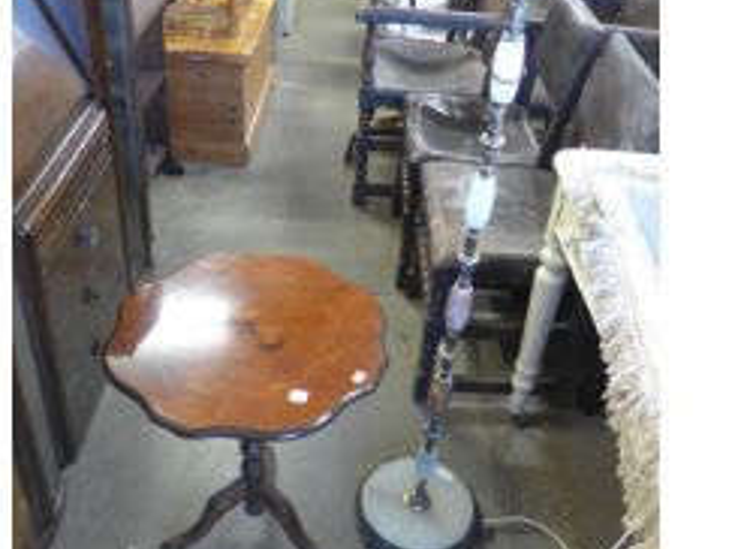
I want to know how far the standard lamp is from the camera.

roughly 195 cm

